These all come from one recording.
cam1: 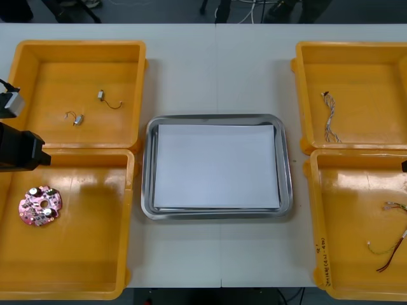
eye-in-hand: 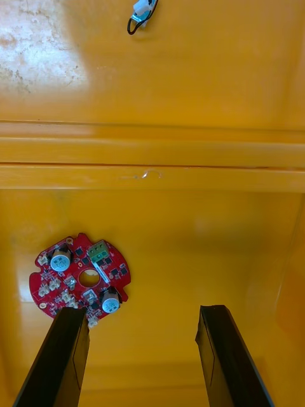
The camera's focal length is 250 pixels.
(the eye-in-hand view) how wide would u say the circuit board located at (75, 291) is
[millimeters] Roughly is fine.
Close to 91mm.
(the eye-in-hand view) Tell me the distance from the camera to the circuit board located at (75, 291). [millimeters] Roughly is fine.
It's roughly 235mm from the lens.
